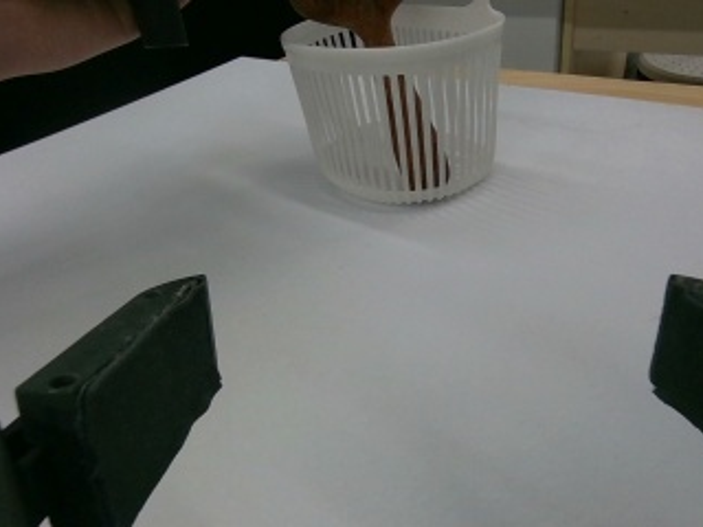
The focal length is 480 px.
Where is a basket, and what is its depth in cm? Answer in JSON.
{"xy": [398, 108], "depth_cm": 25.4}
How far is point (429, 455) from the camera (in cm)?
16.8
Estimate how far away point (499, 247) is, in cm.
25.3
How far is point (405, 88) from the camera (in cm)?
24.9
